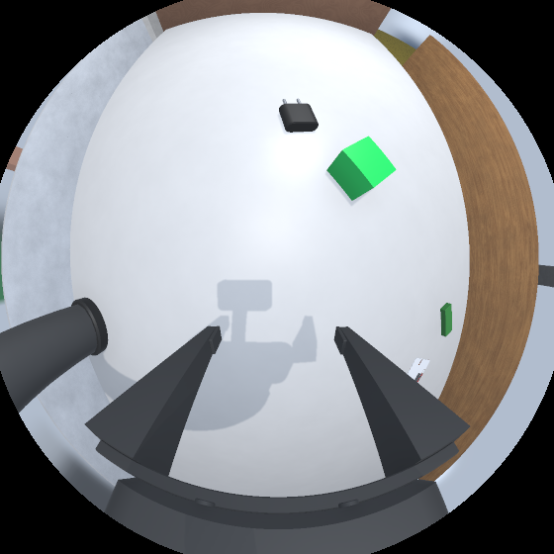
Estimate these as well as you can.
Would you say the card at (x=417, y=368) or point (x=251, y=152) is farther from the camera?
Looks like the card at (x=417, y=368).
Between the cube at (x=360, y=167) and the block at (x=446, y=319), which is further from where the shot was taken?
Farther: the block
Need depth of the charger at (x=298, y=117) from the camera.
Maybe 6.0 inches.
Along the viewing direction, how far away is point (x=170, y=290)?
It's about 7.0 inches away.
depth from camera for point (x=153, y=237)
6.8 inches, roughly.
I want to know how far point (x=380, y=284) is from the camera.
Roughly 7.8 inches from the viewpoint.
Length of the straight line joining the cube at (x=360, y=167) and the block at (x=446, y=319)?
Straight line: 11.0 inches.
